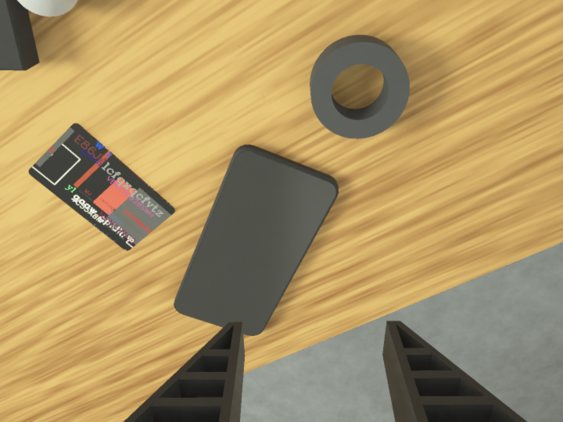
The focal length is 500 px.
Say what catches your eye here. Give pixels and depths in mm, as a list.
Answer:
- phone (254, 239): 346 mm
- card (101, 187): 336 mm

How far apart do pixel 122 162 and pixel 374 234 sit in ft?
0.585

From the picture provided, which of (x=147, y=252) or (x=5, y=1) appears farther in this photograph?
(x=147, y=252)

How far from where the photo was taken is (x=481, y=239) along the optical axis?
0.351 m

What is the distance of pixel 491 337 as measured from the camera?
1606 millimetres

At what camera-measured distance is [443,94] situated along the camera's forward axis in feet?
0.980

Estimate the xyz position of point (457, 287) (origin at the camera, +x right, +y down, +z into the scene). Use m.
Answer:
(0.532, 0.232, 1.504)

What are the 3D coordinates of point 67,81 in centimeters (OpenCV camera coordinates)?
(-12.9, -7.8, 30.0)

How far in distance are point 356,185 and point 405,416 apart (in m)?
0.225

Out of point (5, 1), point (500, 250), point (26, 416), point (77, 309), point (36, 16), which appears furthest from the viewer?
point (26, 416)

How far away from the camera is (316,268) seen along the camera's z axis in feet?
1.207

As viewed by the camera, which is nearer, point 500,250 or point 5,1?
point 5,1

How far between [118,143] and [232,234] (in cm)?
9.5

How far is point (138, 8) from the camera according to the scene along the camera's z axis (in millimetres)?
278

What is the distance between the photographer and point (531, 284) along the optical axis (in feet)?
4.893

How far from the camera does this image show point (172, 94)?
0.303m

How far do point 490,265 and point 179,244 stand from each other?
0.742ft

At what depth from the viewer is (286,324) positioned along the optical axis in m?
0.397
